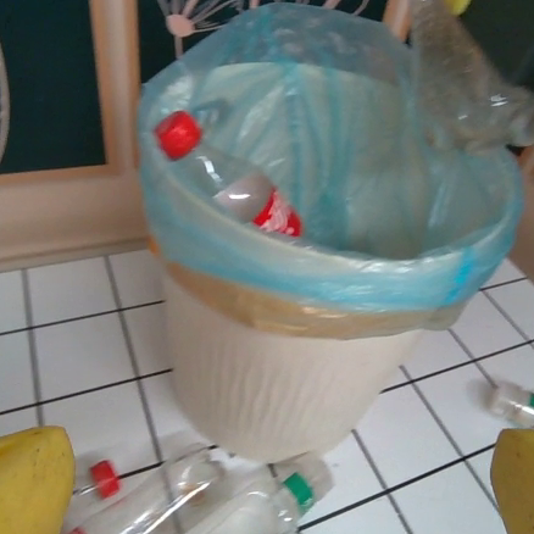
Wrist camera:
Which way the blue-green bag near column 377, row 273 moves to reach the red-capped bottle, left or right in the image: left.
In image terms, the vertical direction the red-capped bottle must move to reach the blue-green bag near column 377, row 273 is down.
